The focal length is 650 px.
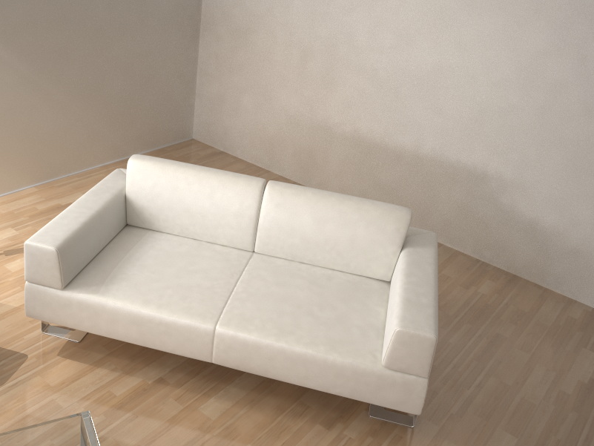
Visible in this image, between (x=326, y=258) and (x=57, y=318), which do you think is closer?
(x=57, y=318)

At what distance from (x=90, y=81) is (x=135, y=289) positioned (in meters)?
2.18

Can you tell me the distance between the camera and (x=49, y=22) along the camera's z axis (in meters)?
4.05

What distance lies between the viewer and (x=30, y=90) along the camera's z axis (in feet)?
13.6

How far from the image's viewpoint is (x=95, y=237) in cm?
308

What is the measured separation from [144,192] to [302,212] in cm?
82

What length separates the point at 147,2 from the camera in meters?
4.63

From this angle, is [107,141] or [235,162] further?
[235,162]

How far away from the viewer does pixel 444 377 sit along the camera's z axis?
3.30 meters

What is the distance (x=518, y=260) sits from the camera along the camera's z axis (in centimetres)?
420

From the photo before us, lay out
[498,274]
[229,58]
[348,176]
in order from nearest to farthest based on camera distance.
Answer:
1. [498,274]
2. [348,176]
3. [229,58]

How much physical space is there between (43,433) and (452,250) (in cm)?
286

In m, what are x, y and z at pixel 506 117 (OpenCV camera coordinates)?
(1.28, -0.64, 3.93)

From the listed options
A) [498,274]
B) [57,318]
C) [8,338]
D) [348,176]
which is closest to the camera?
[57,318]

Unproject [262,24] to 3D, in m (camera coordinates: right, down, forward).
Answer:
(-0.26, -1.51, 4.79)

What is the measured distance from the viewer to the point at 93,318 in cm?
290

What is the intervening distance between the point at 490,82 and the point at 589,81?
0.56 metres

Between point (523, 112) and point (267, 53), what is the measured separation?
197cm

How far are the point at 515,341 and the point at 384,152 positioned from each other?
60.3 inches

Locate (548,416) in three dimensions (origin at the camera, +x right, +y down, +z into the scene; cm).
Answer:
(114, 87, 316)

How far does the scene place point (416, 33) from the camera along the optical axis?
161 inches

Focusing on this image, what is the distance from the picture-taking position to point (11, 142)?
4.20m

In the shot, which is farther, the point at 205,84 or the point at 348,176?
the point at 205,84
